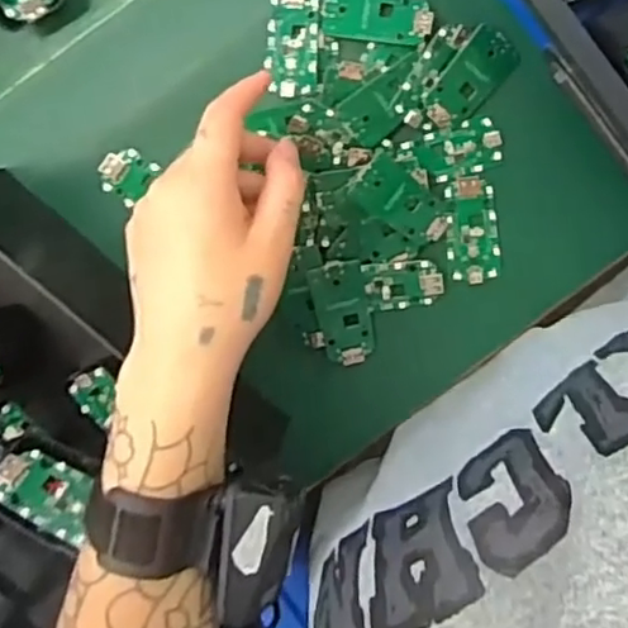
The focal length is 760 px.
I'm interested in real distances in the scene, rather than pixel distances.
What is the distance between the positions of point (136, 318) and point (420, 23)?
0.220 metres

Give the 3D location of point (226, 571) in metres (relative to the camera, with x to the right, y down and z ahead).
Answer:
(-0.036, 0.112, 0.385)

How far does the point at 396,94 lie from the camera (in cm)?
42.5

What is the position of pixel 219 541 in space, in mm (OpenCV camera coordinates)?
(-39, 98, 381)

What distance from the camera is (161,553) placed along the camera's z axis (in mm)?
378

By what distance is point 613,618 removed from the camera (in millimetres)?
230

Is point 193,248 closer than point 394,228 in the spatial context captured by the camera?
Yes

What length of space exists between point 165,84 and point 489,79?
0.200 metres

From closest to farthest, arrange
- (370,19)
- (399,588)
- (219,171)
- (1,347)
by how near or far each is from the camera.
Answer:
1. (399,588)
2. (219,171)
3. (370,19)
4. (1,347)

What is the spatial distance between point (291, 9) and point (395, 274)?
0.168m

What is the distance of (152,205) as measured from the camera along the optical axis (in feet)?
1.221

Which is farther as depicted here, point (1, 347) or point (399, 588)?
point (1, 347)

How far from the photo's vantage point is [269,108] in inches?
17.42

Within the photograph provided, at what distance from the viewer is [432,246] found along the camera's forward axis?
45.5 cm

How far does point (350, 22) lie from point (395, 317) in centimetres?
21.5

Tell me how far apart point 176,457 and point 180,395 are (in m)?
0.027

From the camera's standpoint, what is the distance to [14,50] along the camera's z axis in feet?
1.559

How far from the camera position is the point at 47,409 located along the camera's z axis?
47.0 centimetres

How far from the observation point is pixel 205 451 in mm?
380

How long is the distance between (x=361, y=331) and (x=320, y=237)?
0.062 meters

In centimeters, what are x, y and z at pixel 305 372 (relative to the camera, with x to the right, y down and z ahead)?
(-0.3, 3.7, 54.5)

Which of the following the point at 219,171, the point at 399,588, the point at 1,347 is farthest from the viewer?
the point at 1,347
